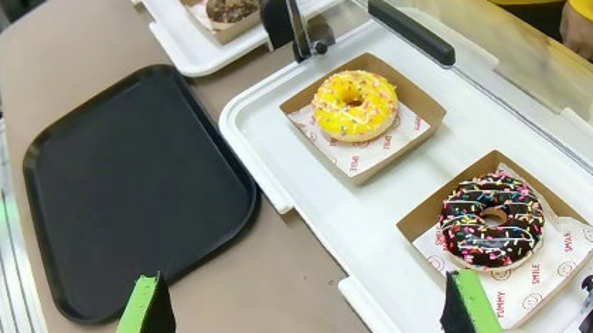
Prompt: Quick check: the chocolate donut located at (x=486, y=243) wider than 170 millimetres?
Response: No

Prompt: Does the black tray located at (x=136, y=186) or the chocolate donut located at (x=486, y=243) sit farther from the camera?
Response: The black tray

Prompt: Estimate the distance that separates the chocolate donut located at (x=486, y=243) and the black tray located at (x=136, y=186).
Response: 460 millimetres

